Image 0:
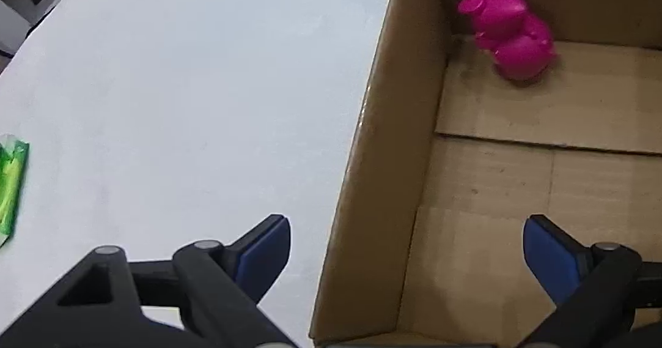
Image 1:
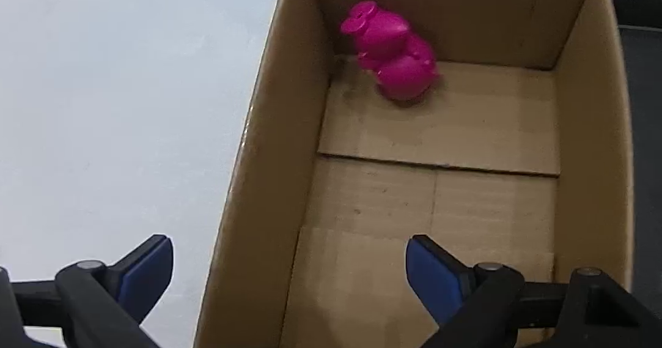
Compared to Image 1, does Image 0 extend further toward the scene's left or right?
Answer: Left
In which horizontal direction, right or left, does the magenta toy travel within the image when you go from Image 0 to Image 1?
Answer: Left
